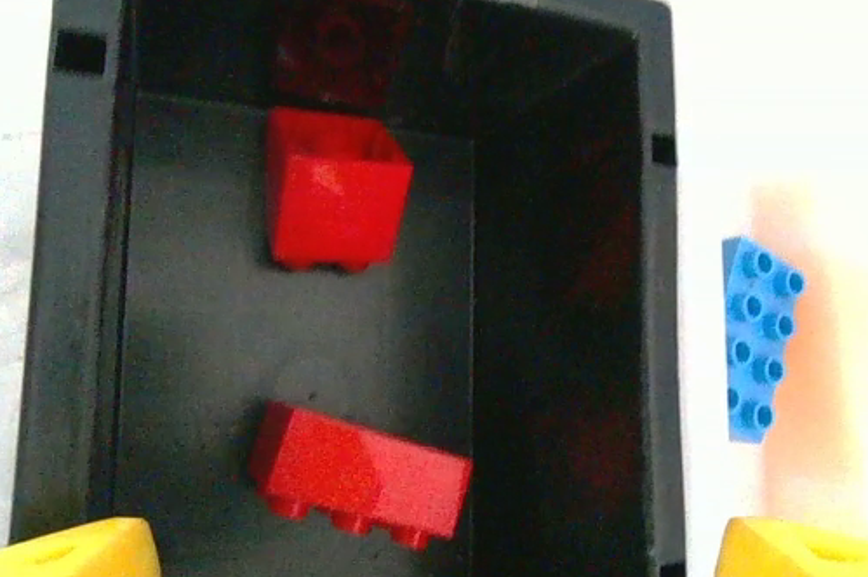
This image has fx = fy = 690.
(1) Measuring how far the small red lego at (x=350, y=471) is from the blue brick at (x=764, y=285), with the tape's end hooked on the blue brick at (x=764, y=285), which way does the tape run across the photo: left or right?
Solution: left
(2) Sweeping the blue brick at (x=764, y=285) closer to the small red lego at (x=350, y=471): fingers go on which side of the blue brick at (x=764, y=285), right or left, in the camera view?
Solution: right
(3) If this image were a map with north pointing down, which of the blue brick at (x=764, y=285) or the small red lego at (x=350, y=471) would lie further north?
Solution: the small red lego
